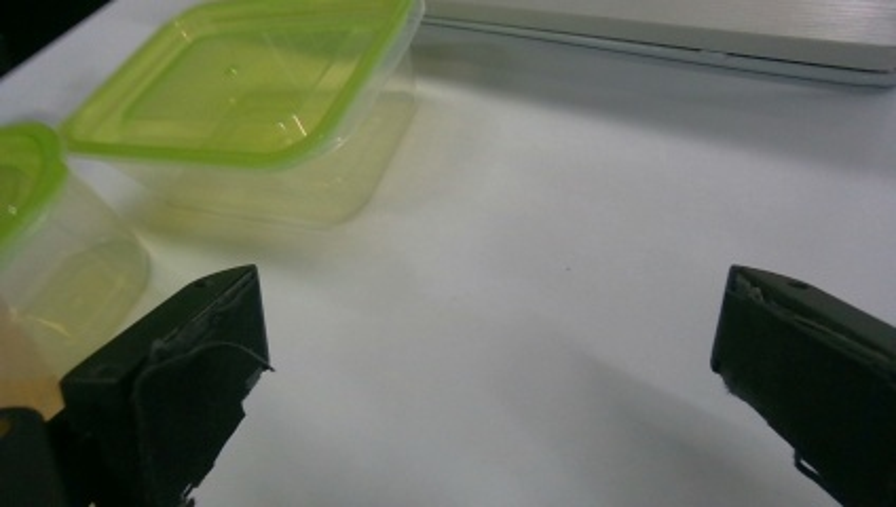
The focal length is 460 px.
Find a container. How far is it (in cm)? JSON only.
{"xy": [275, 55], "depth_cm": 24.2}
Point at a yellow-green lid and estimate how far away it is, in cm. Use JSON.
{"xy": [235, 91], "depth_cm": 25.1}
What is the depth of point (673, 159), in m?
0.169
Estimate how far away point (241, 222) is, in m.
0.213
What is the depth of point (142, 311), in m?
0.199
